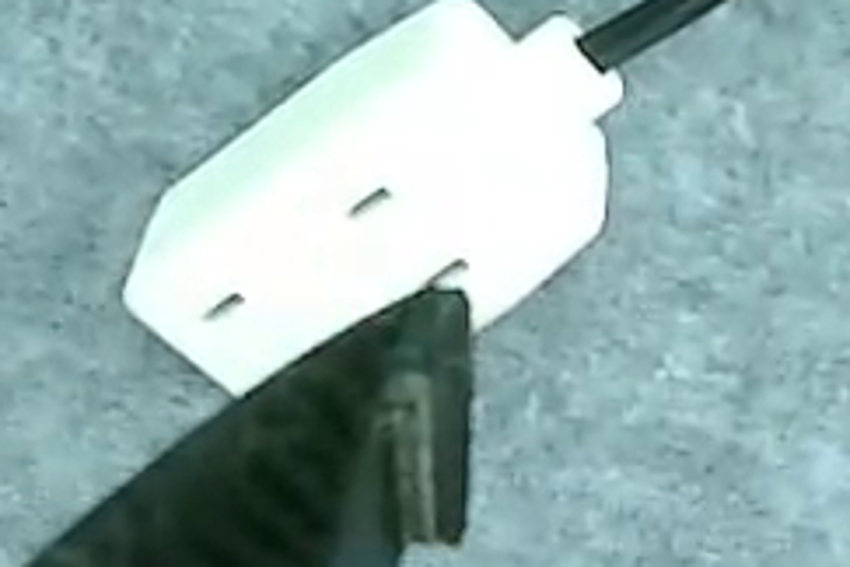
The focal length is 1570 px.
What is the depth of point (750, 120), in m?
0.18
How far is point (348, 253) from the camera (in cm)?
16.7
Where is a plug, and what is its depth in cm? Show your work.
Position in the image: (438, 159)
Edge pixels: (193, 359), (587, 61)
Size in the image = sqrt((587 - 193)^2 + (359 - 61)^2) = 494 px
Actual size: about 5.5 cm
Depth = focal length * actual size / size in the image = 1570 * 5.5 / 494 = 17.5 cm
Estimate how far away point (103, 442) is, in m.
0.20
